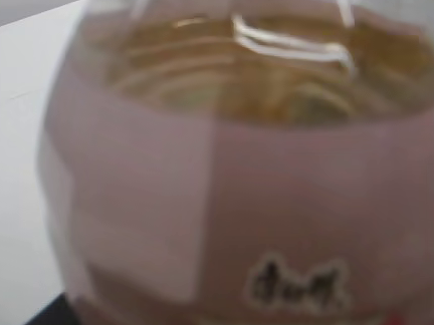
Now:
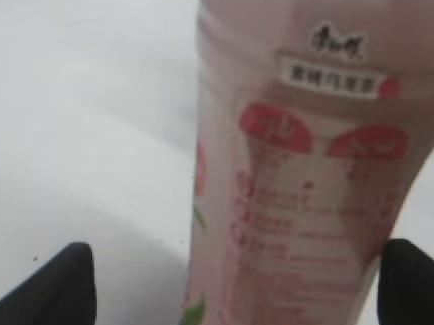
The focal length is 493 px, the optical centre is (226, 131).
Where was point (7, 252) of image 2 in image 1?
out of view
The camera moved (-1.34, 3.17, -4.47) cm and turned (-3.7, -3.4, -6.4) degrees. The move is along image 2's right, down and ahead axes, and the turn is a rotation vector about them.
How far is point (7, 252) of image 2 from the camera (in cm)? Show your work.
Same point in image 1: out of view, so can't triangulate
Depth by eye ≈ 22.6 cm
